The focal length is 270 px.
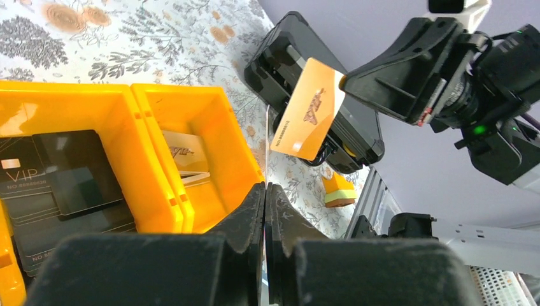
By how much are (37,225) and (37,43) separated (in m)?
0.202

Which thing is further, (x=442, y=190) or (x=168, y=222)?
(x=442, y=190)

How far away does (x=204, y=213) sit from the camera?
348 mm

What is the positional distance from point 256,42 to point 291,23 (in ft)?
0.351

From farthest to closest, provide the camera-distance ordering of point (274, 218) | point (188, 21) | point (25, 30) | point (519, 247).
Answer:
point (188, 21) > point (519, 247) > point (25, 30) > point (274, 218)

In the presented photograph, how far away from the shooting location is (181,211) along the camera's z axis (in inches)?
9.67

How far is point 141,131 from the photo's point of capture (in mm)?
251

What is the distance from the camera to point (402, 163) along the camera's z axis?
750mm

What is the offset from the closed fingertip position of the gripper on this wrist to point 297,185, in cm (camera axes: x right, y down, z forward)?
(5.0, 3.6, 36.3)

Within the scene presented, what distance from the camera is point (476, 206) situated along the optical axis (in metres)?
0.718

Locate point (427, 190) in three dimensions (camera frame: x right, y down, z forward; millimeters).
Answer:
(434, 95, 755)

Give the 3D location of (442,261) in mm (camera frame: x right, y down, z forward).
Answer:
(20, 12, 31)

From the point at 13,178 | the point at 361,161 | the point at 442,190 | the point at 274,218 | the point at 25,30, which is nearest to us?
the point at 274,218

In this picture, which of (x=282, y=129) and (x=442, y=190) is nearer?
(x=282, y=129)

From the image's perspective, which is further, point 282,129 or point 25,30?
point 25,30

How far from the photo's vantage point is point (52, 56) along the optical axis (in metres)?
0.299

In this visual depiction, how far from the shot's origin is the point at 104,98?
24.8cm

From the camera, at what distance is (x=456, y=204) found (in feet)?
2.424

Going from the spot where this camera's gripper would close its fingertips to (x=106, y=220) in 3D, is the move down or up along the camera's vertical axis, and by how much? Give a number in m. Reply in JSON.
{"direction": "down", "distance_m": 0.043}

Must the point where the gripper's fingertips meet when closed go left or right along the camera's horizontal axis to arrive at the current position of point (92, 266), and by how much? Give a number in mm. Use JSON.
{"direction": "left", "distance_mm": 18}

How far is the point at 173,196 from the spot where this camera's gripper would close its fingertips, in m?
0.130

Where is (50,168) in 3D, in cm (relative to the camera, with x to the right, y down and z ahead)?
(-20.2, 1.2, 24.7)

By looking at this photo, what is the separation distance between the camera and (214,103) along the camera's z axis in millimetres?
353

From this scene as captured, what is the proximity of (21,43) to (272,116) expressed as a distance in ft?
1.223

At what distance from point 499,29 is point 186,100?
62.7 cm

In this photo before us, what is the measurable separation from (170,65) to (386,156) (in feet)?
1.978

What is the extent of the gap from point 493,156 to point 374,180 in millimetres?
456
